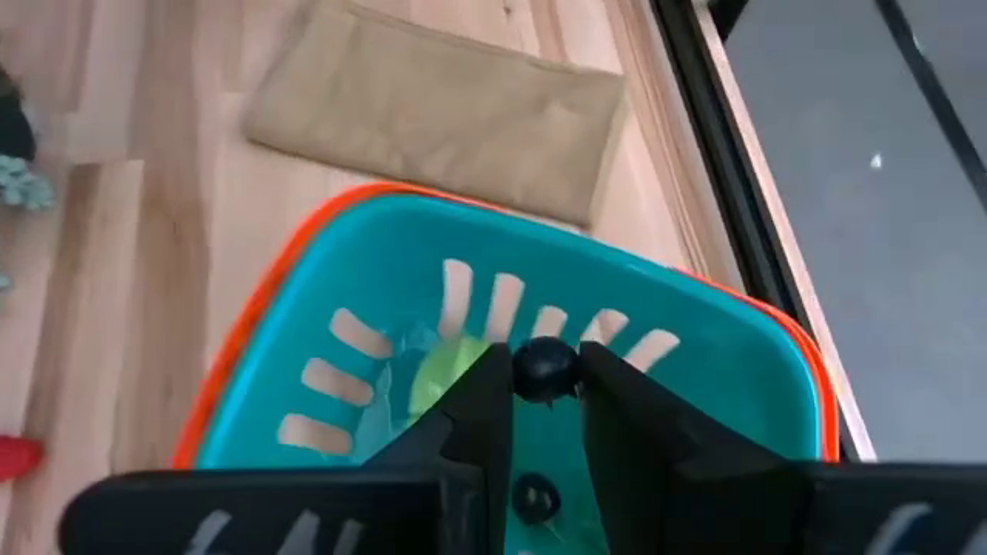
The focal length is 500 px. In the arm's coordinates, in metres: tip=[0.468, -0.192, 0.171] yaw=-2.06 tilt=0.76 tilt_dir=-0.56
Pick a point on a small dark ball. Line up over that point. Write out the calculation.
Small dark ball: pixel (546, 359)
Spot straight below the gripper: (552, 363)
Error right in the picture: about -0.003 m
Error up in the picture: about -0.001 m
Picture right, in the arm's axes = (cos(yaw), sin(yaw)) = (cos(-2.06), sin(-2.06)) = (-0.470, -0.883)
Picture up, in the arm's axes = (-sin(yaw), cos(yaw)) = (0.883, -0.470)
Move = error right * picture right + error up * picture up = -0.003 * (-0.470, -0.883) + (-0.001) * (0.883, -0.470) = (0.001, 0.003) m
Goal = tip + move = (0.468, -0.192) + (0.001, 0.003) = (0.469, -0.189) m
Distance to move = sqrt(0.001^2 + 0.003^2) = 0.003 m
Already lined up (within 0.02 m)? 0.003 < 0.02, so yes
